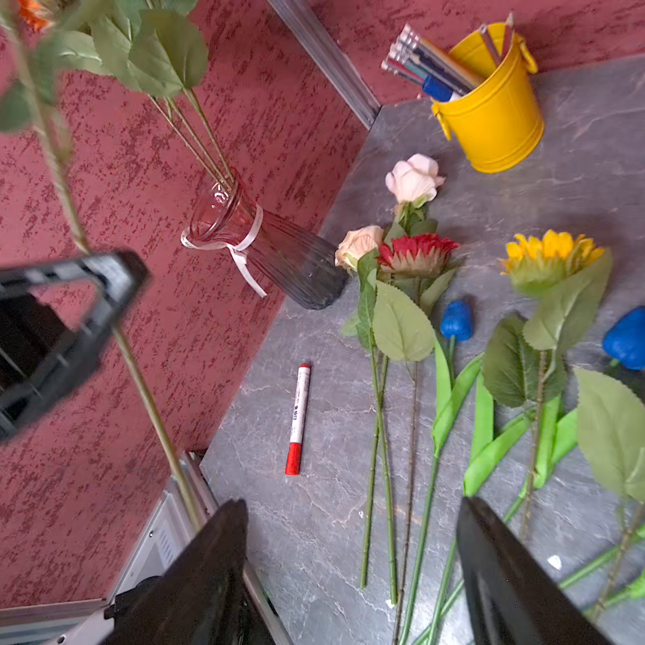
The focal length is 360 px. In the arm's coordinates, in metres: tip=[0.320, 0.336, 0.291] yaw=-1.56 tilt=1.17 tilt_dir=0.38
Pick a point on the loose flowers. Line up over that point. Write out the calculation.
Loose flowers: pixel (552, 257)
Spot straight below the gripper: (583, 551)
Gap right in the image ≈ 0.050 m (as if seen from straight overhead; perspective puts the point's pixel left of the landing spot)
Gap up in the image ≈ 0.198 m
Image right, in the arm's axes = (cos(yaw), sin(yaw)) = (cos(-1.56), sin(-1.56)) = (0.011, -1.000)
Image up, in the arm's axes = (-sin(yaw), cos(yaw)) = (1.000, 0.011)
Move = gap right × image right + gap up × image up = 0.050 × (0.011, -1.000) + 0.198 × (1.000, 0.011) = (0.199, -0.048) m
Target = tip + move = (0.320, 0.336) + (0.199, -0.048) = (0.519, 0.288) m
Distance to move = √(0.199² + (-0.048)²) = 0.205 m
Lined up already (within 0.02 m)? 0.205 ≥ 0.02, so no
